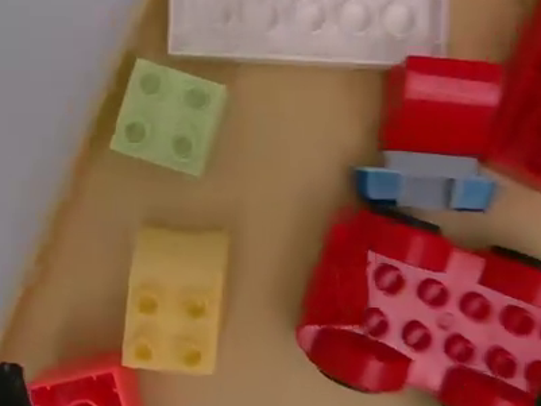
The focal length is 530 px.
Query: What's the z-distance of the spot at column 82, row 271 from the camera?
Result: Approximately 20.5 cm
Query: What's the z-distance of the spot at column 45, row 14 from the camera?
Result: Approximately 20.0 cm
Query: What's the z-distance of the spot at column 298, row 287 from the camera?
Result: Approximately 20.7 cm
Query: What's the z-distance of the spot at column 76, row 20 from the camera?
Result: Approximately 20.0 cm
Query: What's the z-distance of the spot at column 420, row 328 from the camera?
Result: Approximately 18.4 cm
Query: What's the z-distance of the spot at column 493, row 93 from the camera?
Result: Approximately 17.4 cm
